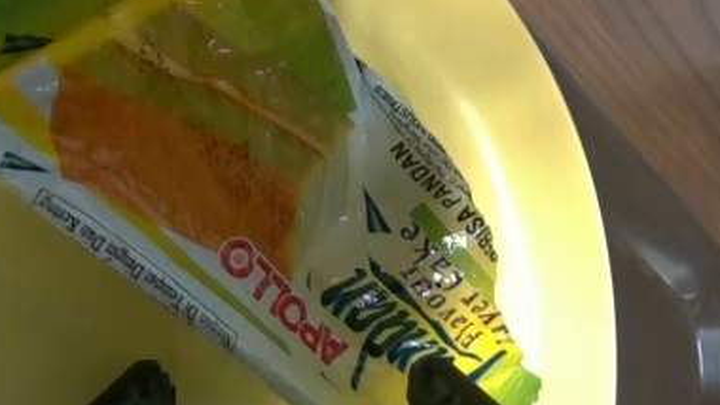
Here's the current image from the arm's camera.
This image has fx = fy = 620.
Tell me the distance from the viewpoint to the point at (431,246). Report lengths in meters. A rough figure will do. about 0.12 m
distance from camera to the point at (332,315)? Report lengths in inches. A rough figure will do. about 4 in
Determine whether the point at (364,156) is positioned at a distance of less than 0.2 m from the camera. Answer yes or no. yes
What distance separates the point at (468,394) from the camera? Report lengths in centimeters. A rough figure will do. about 8 cm
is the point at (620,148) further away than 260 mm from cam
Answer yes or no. no
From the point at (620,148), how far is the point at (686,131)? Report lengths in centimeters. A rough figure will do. about 6 cm
